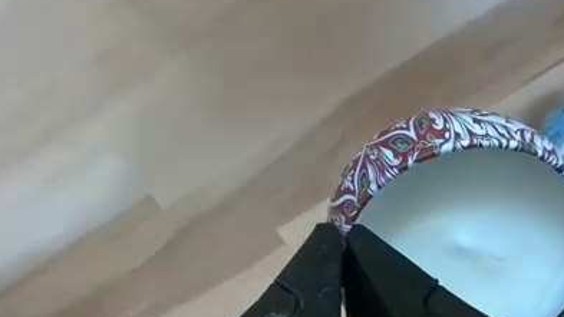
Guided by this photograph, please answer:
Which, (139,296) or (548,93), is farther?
(139,296)

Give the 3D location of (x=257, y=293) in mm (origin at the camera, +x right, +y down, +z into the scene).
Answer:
(-15, 82, 279)

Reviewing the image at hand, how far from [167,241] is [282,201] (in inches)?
2.82

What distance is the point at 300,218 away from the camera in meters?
0.264

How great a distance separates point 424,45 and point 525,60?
53 mm

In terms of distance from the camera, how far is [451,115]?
0.108 meters

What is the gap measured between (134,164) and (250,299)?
4.15 inches

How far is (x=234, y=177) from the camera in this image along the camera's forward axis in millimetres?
257

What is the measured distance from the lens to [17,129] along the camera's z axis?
25.3cm

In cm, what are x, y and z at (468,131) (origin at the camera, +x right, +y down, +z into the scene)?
(4.2, -0.6, 10.3)

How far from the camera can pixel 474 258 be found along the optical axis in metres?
0.113

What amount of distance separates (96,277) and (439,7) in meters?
0.243

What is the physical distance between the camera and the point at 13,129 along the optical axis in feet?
0.830

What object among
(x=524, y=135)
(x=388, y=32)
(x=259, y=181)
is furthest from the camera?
(x=259, y=181)

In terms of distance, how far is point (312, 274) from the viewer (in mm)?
78

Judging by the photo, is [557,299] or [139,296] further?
[139,296]

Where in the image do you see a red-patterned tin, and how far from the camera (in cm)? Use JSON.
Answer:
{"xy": [494, 234], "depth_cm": 11.1}

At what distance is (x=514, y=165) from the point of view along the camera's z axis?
105 mm
